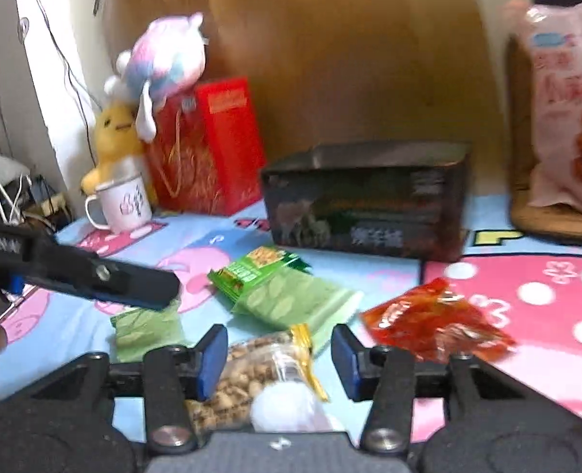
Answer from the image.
Point to the red gift box. (Use "null" if it's out of view.)
(x=209, y=149)
Is it the case that the red snack bag at pixel (x=437, y=321) is closer to the camera than the point at (x=275, y=236)? True or false? (Use "null" if it's out of view.)
True.
Estimate depth: the bright green snack pack at pixel (x=257, y=273). Roughly is fine. Spell it out. (Use "null" if it's out of view.)
Twelve inches.
Any white mug in view? True or false?
True.
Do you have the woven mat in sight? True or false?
False.
